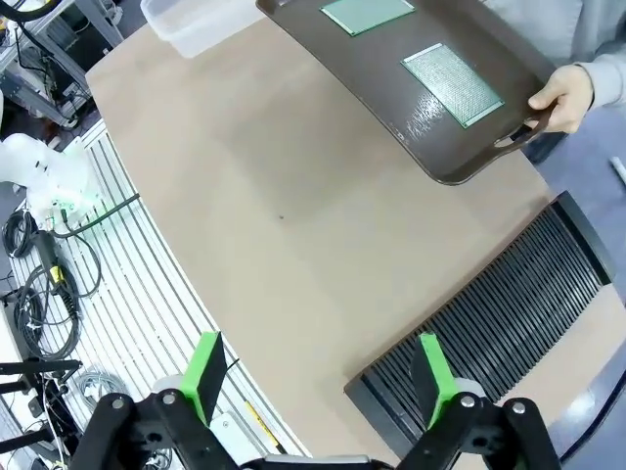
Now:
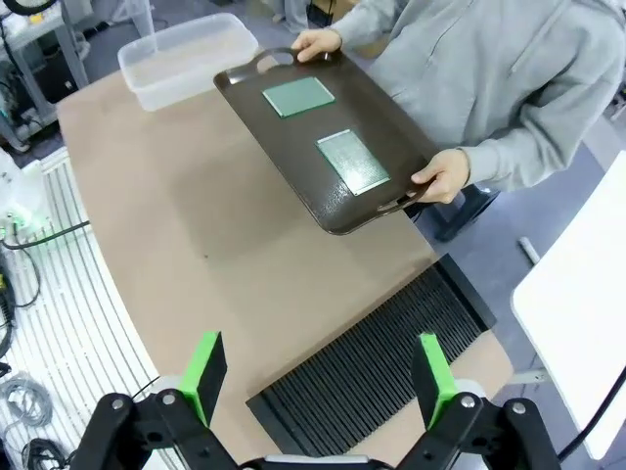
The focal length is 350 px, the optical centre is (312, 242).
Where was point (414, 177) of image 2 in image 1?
[531, 102]
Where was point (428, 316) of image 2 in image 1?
[548, 268]
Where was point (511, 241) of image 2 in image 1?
[602, 161]
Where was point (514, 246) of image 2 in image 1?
[606, 166]
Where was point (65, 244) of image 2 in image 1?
[120, 221]
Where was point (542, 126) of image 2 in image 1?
out of view
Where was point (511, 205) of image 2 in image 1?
[598, 123]
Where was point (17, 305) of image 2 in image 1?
[80, 295]
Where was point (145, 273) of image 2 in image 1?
[211, 246]
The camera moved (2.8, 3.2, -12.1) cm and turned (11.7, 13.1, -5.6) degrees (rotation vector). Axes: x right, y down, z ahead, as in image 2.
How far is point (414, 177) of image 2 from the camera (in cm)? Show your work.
In image 1: (531, 102)
Lens distortion: too large to triangulate
Depth by eye ~ 54.9 cm
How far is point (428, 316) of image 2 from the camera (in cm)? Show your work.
In image 1: (548, 268)
Lens distortion: too large to triangulate
Depth by eye ~ 64.9 cm
